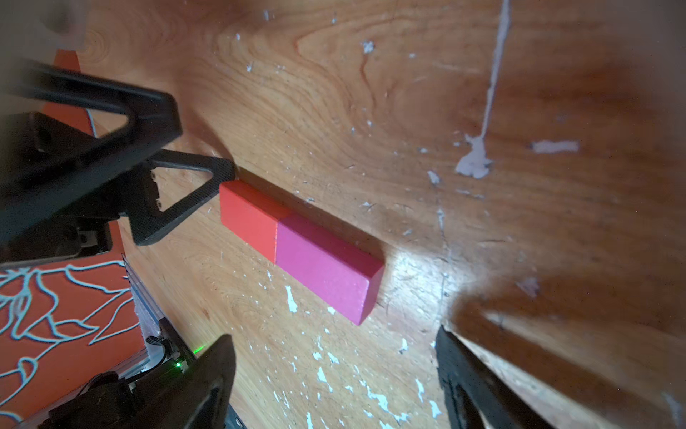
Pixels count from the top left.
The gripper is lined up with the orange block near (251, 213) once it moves five centimetres left and two centimetres up.
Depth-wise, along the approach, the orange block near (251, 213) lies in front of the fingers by seven centimetres.
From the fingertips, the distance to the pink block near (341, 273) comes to three centimetres.
